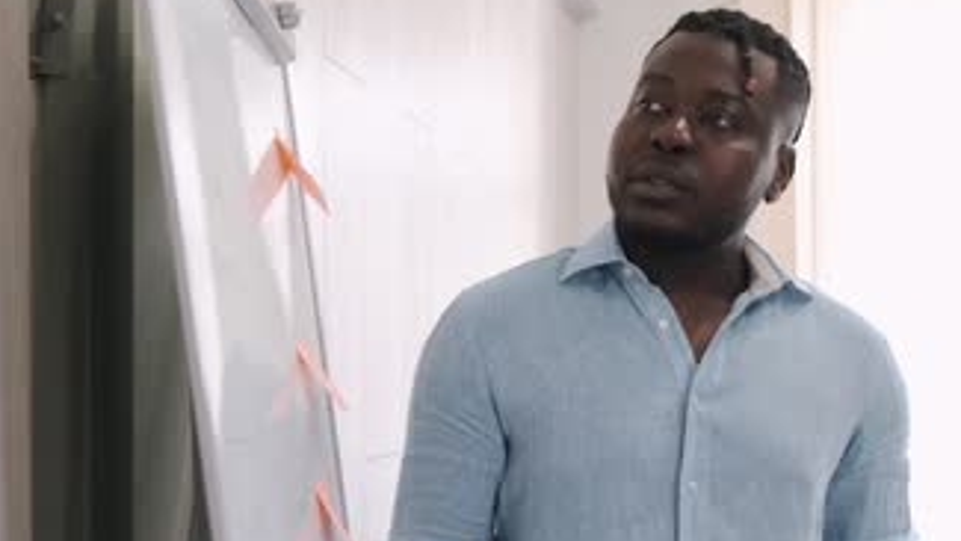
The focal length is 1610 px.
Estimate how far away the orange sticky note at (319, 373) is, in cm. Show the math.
Endpoints: (299, 342), (342, 408)
Physical size ≈ 6.8 cm
Size in pixels = √((342 − 299)² + (408 − 342)²) = 79 px
Distance = focal length × physical size / size in pixels = 1610 × 6.8 / 79 = 138.6 cm
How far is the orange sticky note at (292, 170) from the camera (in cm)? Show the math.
Endpoints: (274, 135), (328, 211)
Physical size ≈ 7.6 cm
Size in pixels = √((328 − 274)² + (211 − 135)²) = 93 px
Distance = focal length × physical size / size in pixels = 1610 × 7.6 / 93 = 131.6 cm
